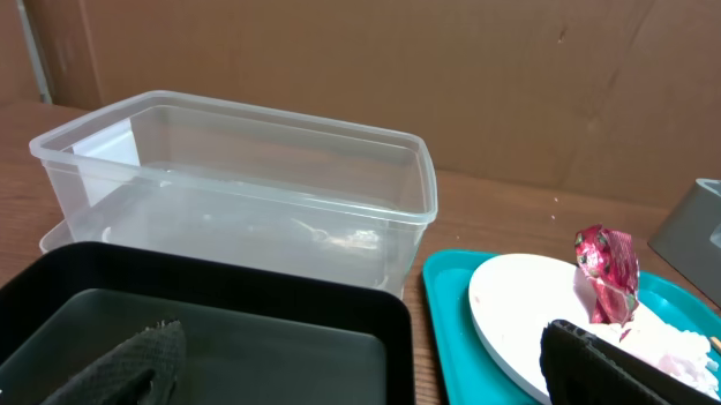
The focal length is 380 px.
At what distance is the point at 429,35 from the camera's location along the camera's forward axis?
0.524 m

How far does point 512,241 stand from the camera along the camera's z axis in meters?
0.464

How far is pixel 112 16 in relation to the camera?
1.759 ft

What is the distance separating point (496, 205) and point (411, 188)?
20.4 centimetres

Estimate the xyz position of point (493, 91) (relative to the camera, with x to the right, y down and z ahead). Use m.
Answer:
(0.199, -0.166, 0.558)

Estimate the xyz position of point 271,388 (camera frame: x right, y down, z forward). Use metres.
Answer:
(-0.060, 0.125, 0.253)

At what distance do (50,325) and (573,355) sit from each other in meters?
0.328

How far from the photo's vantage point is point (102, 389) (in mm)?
67

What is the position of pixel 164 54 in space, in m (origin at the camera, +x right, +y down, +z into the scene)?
(-0.293, -0.221, 0.559)

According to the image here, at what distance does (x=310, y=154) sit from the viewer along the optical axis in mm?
442

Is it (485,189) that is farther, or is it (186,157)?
(485,189)

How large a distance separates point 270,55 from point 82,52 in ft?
0.945

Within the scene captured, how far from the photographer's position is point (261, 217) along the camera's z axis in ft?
0.946

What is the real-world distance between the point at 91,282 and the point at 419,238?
25.8cm

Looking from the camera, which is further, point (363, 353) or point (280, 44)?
point (280, 44)

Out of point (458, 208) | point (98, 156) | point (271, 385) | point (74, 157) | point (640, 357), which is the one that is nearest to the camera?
point (271, 385)

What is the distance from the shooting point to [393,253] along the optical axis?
0.979 feet

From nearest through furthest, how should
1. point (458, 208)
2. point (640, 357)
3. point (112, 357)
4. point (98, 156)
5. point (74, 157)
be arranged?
point (112, 357) → point (74, 157) → point (640, 357) → point (98, 156) → point (458, 208)

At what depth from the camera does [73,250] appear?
10.96 inches

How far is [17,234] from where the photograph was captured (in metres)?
0.341

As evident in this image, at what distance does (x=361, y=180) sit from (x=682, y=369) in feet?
1.115

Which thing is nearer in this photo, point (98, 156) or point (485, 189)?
point (98, 156)

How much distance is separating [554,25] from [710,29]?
0.209 meters
